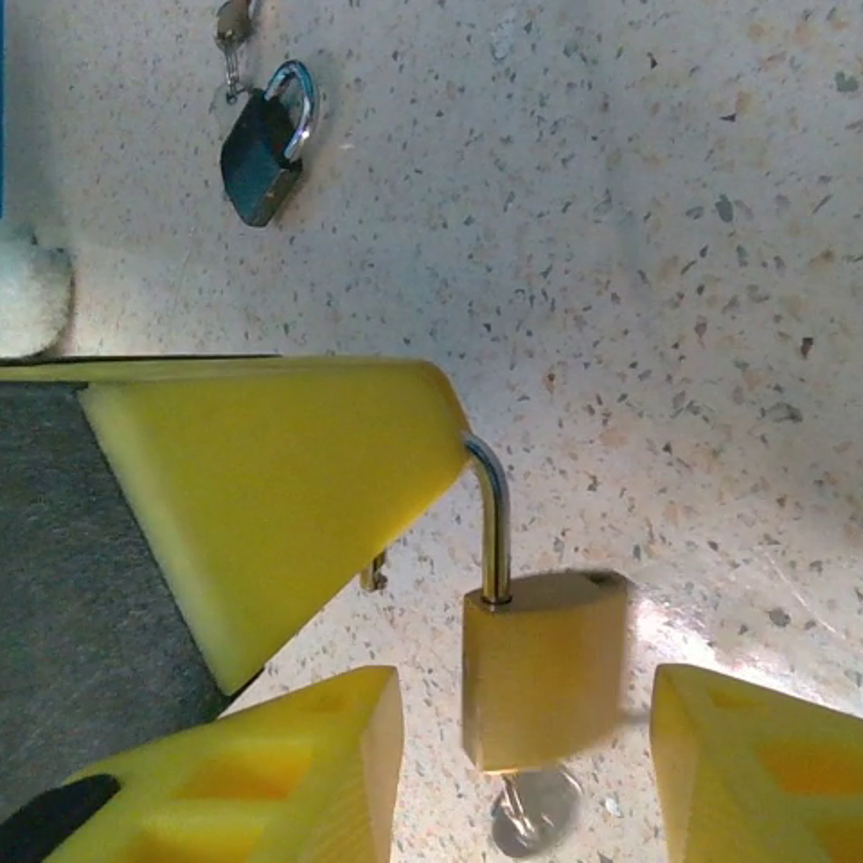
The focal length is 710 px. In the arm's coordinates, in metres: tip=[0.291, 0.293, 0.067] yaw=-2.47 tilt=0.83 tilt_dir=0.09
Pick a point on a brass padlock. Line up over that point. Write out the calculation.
Brass padlock: pixel (545, 669)
Where the gripper would land: (545, 691)
Error right in the image ≈ 0.000 m
Error up in the image ≈ 0.003 m
Image right, in the arm's axes = (cos(yaw), sin(yaw)) = (cos(-2.47), sin(-2.47)) = (-0.783, -0.622)
Image up, in the arm's axes = (-sin(yaw), cos(yaw)) = (0.622, -0.783)
Move = error right * image right + error up * image up = 0.000 * (-0.783, -0.622) + 0.003 * (0.622, -0.783) = (0.002, -0.002) m
Goal = tip + move = (0.291, 0.293) + (0.002, -0.002) = (0.293, 0.291) m
Length of the move = sqrt(0.002^2 + (-0.002)^2) = 0.003 m
Lined up to begin with (within 0.02 m)? 0.003 < 0.02, so yes
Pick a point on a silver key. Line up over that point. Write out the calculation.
Silver key: pixel (540, 813)
Where the gripper would land: (545, 691)
Error right in the image ≈ -0.047 m
Error up in the image ≈ -0.059 m
Image right, in the arm's axes = (cos(yaw), sin(yaw)) = (cos(-2.47), sin(-2.47)) = (-0.783, -0.622)
Image up, in the arm's axes = (-sin(yaw), cos(yaw)) = (0.622, -0.783)
Move = error right * image right + error up * image up = -0.047 * (-0.783, -0.622) + (-0.059) * (0.622, -0.783) = (0.000, 0.075) m
Goal = tip + move = (0.291, 0.293) + (0.000, 0.075) = (0.291, 0.368) m
Length of the move = sqrt(0.000^2 + 0.075^2) = 0.075 m
Lined up to begin with (within 0.02 m)? 0.075 >= 0.02, so no
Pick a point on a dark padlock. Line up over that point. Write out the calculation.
Dark padlock: pixel (265, 144)
Where the gripper would land: (545, 691)
Error right in the image ≈ -0.140 m
Error up in the image ≈ 0.121 m
Image right, in the arm's axes = (cos(yaw), sin(yaw)) = (cos(-2.47), sin(-2.47)) = (-0.783, -0.622)
Image up, in the arm's axes = (-sin(yaw), cos(yaw)) = (0.622, -0.783)
Move = error right * image right + error up * image up = -0.140 * (-0.783, -0.622) + 0.121 * (0.622, -0.783) = (0.185, -0.008) m
Goal = tip + move = (0.291, 0.293) + (0.185, -0.008) = (0.476, 0.285) m
Length of the move = sqrt(0.185^2 + (-0.008)^2) = 0.185 m
Lined up to begin with (within 0.02 m)? 0.185 >= 0.02, so no
